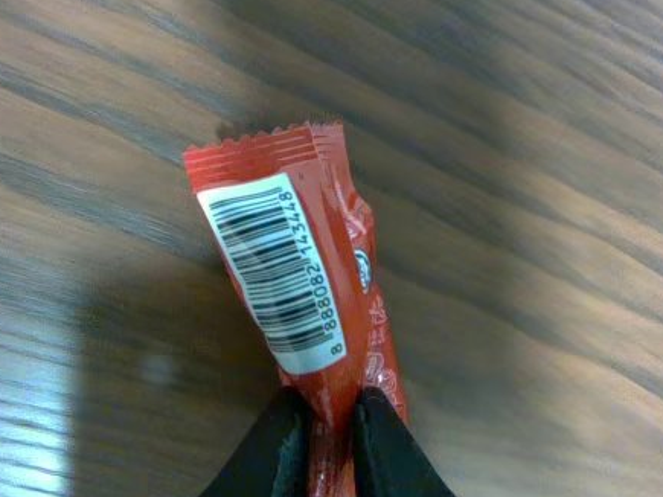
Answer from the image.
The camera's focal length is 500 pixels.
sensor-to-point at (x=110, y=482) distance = 3.6 inches
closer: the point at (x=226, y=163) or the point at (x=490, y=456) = the point at (x=226, y=163)
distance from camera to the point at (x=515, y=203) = 4.4 inches
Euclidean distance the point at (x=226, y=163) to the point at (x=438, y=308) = 2.1 inches
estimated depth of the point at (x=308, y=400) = 3.4 inches
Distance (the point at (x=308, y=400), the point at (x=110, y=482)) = 1.6 inches
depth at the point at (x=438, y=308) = 4.2 inches
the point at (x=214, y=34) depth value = 3.8 inches
